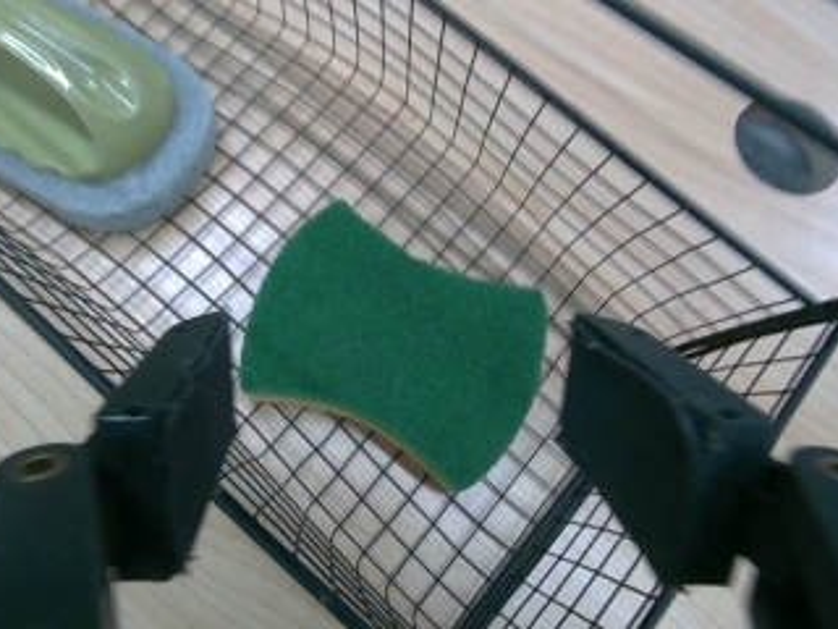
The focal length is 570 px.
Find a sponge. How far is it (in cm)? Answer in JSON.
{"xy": [394, 339], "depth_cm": 19.7}
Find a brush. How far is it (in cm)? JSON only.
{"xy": [43, 106], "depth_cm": 20.4}
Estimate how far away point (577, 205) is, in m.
0.239
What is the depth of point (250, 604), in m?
0.196
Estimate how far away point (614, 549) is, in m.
0.199
